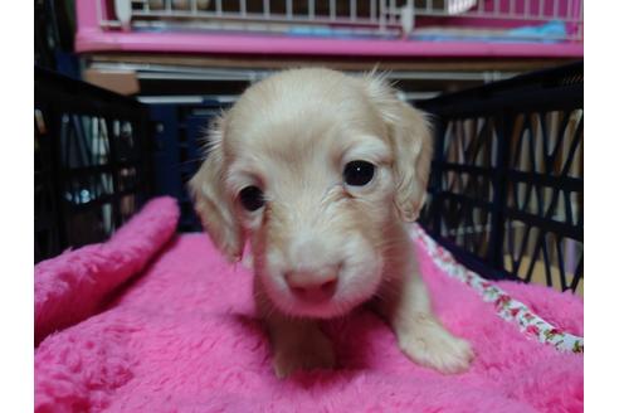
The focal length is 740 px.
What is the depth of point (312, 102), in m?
0.362
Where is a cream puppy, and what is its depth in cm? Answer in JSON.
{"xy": [323, 210], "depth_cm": 34.3}
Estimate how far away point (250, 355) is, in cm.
39.9
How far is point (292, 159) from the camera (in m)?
0.353
